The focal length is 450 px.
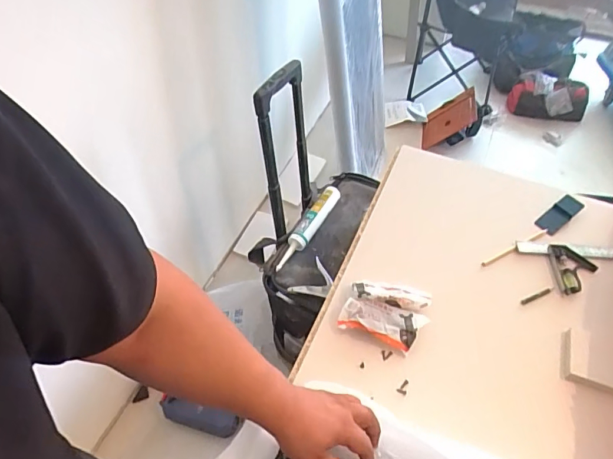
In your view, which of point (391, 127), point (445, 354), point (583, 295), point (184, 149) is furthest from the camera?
point (391, 127)

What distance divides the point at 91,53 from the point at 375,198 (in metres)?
0.669

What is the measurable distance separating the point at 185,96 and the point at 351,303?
2.492 ft

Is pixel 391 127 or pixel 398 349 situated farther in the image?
pixel 391 127

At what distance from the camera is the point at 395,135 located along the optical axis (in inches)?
94.42

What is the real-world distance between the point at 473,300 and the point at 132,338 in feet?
1.923

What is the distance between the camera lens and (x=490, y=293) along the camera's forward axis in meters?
0.791

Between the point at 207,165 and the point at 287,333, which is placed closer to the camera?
the point at 287,333

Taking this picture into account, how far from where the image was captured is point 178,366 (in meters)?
0.402

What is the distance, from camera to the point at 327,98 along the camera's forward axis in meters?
2.555

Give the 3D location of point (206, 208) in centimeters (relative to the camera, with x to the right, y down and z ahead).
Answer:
(-34.9, -7.5, 158.1)

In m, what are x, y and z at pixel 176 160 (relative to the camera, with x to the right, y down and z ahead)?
(-0.394, -0.208, 1.371)

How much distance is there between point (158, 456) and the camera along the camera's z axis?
1.295 metres

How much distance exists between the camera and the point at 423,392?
67.5cm

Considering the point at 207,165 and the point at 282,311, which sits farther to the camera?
the point at 207,165

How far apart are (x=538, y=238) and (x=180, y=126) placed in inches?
37.30

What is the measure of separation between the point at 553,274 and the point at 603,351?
158 mm

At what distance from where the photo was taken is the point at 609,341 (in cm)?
72.6

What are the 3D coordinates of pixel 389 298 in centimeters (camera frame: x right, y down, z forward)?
(13.6, 11.2, 74.0)

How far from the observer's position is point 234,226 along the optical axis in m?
1.771

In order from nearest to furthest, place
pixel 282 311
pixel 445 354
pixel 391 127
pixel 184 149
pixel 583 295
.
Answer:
pixel 445 354
pixel 583 295
pixel 282 311
pixel 184 149
pixel 391 127

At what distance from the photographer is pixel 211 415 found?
4.225ft

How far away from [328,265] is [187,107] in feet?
1.902
